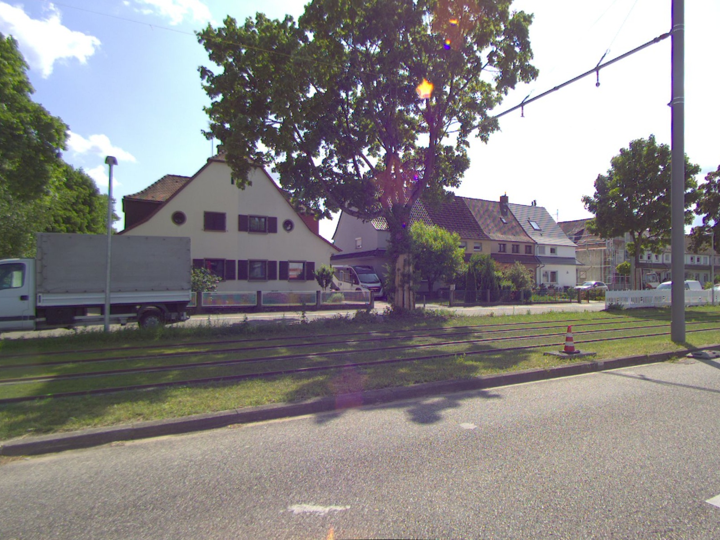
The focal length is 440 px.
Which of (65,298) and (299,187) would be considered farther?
(299,187)

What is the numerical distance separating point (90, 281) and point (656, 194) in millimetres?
26489

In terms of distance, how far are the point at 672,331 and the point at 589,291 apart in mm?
30809

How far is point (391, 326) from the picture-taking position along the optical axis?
13811 mm

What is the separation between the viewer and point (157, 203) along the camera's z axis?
26.3m

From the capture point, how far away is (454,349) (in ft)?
30.4

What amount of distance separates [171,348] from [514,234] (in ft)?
135

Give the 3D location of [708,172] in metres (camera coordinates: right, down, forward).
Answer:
(29.19, -7.85, 35.17)

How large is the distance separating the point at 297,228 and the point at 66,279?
59.6 feet

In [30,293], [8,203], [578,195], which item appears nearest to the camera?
[30,293]

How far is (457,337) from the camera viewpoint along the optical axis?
11.2 metres

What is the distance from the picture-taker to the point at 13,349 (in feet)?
33.0

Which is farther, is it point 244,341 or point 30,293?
point 30,293

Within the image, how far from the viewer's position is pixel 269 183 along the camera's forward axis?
2931 cm

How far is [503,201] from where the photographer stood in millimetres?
50075

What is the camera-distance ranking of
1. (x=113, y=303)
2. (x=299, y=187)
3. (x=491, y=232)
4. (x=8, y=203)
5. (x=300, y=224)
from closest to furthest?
(x=113, y=303)
(x=299, y=187)
(x=8, y=203)
(x=300, y=224)
(x=491, y=232)

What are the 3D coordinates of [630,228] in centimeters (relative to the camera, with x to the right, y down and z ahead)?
(1612, -237, 2532)

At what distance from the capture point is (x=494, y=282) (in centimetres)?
3033

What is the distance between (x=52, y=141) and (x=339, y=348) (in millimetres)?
9943

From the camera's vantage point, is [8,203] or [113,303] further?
[8,203]

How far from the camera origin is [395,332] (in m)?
12.9

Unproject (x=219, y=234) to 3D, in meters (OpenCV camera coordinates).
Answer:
(-8.54, -2.08, 27.91)

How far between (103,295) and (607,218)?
81.4 feet
